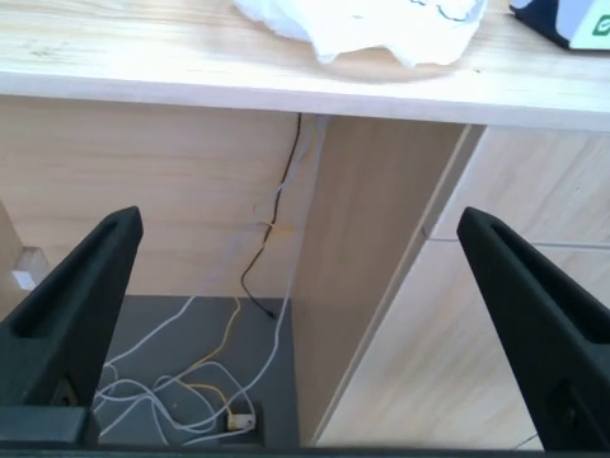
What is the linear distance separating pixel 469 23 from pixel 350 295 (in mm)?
406

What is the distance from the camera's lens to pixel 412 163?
0.46 metres

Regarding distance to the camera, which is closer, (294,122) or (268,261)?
(294,122)

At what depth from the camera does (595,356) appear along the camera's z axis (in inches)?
3.28

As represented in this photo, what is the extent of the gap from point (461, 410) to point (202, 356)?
2.242 feet

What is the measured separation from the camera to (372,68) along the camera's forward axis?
328 millimetres

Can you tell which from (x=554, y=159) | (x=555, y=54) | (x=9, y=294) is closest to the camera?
(x=554, y=159)

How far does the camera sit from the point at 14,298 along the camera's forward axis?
3.338 feet

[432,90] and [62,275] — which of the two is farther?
[432,90]

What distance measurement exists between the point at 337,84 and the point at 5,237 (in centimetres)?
101.4

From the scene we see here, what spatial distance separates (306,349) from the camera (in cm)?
100.2

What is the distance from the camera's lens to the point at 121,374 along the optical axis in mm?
1090

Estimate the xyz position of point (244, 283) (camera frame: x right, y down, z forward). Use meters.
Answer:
(-0.179, 0.161, 1.235)

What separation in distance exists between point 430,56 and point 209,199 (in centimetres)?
74.5

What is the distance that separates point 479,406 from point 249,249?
2.112ft

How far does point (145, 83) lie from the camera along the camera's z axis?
0.893ft

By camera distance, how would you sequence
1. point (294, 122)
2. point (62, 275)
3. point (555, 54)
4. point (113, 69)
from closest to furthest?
1. point (62, 275)
2. point (113, 69)
3. point (555, 54)
4. point (294, 122)

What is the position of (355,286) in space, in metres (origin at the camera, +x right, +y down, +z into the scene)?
(0.074, 0.088, 0.642)

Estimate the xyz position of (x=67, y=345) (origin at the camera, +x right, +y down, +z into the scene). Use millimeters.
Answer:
(-47, 23, 80)

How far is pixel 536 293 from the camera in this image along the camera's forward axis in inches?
4.00

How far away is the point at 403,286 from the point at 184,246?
77.1 centimetres

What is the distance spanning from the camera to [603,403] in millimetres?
79

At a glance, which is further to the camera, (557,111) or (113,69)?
(557,111)
